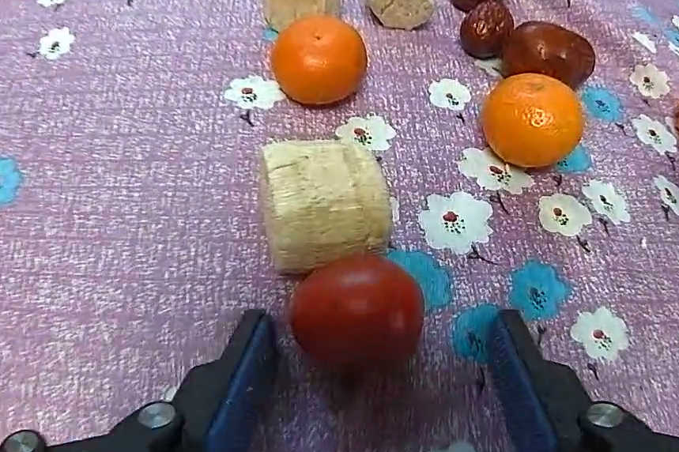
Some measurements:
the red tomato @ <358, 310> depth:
10.8 cm.
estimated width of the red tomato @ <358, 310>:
3.1 cm.
